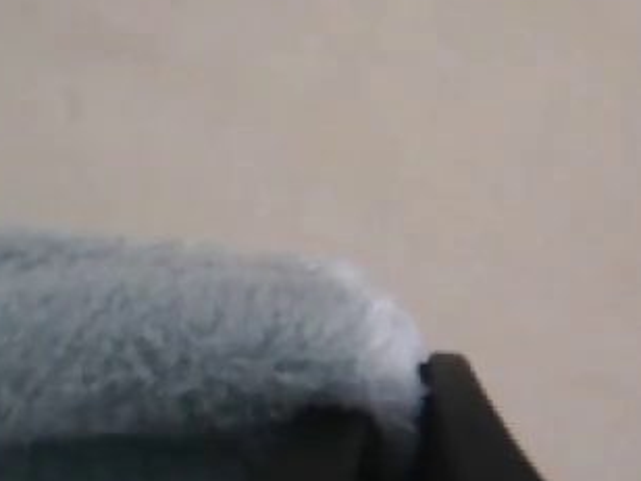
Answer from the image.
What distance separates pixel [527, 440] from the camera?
approximately 33.5 cm
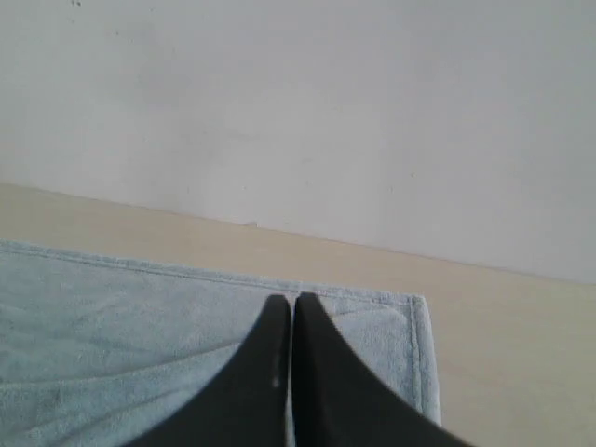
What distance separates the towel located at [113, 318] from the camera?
approximately 49.5 cm
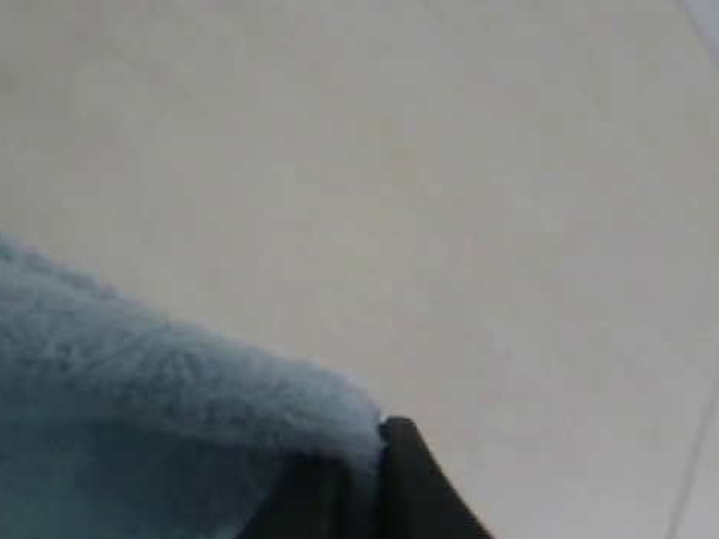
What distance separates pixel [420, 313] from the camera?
approximately 36.5 cm
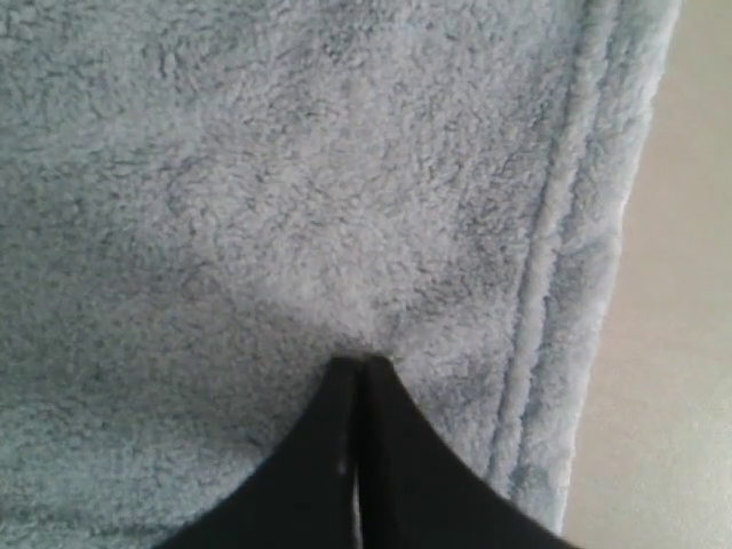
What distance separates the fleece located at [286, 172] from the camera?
approximately 11.1 cm
